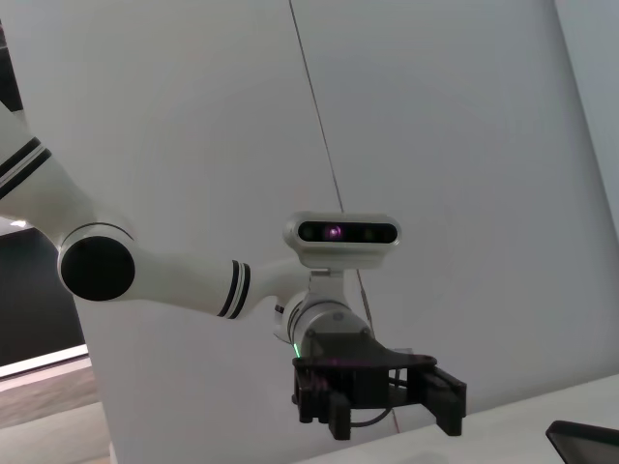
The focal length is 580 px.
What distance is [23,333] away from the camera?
12.298 ft

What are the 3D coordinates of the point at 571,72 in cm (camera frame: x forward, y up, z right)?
(81.3, 22.1, 35.0)

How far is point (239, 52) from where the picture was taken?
2.360 feet

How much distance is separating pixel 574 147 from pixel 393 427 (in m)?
0.46

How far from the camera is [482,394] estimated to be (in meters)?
0.80

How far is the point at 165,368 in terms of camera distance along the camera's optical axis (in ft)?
2.36

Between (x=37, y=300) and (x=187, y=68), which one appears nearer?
(x=187, y=68)

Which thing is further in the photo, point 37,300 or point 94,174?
point 37,300

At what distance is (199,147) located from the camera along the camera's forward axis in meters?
0.71

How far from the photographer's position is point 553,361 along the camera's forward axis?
2.688ft

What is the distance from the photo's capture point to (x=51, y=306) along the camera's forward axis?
3.78 metres

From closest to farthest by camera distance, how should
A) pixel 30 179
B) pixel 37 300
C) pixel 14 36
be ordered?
pixel 30 179
pixel 14 36
pixel 37 300

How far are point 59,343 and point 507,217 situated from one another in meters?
3.62

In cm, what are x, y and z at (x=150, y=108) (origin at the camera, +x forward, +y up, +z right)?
(70.0, 14.8, -19.7)

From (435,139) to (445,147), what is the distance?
17mm

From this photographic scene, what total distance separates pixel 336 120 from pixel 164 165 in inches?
8.59

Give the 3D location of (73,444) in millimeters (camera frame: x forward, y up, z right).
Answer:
(3137, -1119, -1283)

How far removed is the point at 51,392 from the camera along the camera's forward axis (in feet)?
10.84

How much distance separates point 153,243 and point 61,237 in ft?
0.72

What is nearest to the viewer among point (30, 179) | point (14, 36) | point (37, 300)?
point (30, 179)

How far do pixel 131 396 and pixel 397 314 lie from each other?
34.8 cm

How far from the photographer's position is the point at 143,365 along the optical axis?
2.340ft
